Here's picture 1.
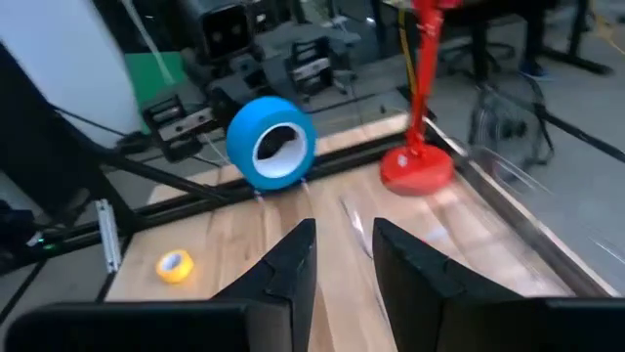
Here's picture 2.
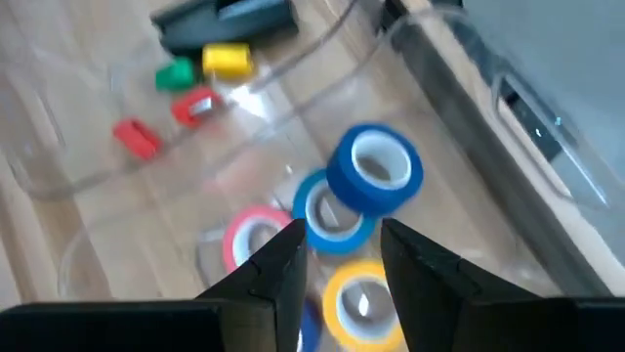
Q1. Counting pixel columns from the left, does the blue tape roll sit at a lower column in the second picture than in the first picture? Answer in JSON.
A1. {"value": "no"}

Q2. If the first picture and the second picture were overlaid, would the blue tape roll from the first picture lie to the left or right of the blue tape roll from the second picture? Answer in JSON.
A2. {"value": "left"}

